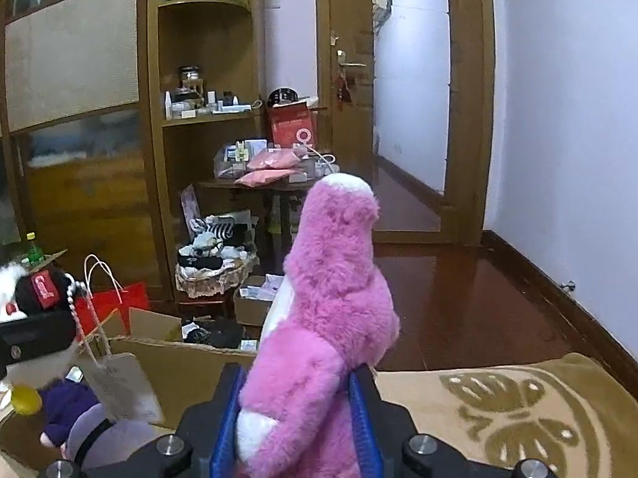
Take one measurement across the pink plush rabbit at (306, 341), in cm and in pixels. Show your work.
Real span ≈ 3.9 cm
Endpoints: (264, 331), (380, 360)
Span in pixels = √((380 - 264)² + (360 - 331)²) = 120 px
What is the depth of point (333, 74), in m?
1.568
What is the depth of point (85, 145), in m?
1.245
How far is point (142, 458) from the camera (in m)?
0.070
